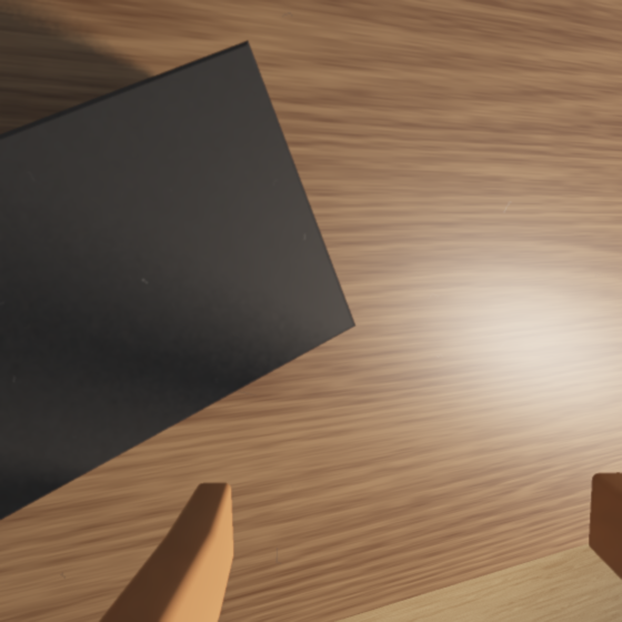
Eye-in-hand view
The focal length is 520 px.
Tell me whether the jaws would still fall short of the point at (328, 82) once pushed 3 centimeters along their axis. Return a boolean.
true
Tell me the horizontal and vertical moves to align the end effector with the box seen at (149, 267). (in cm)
left: 5.1 centimeters / up: 5.6 centimeters
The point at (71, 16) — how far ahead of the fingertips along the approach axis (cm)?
4.0 centimeters
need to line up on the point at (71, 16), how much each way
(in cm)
left: 8.6 centimeters / up: 12.0 centimeters
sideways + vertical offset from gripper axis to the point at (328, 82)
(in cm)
left: 1.6 centimeters / up: 11.2 centimeters
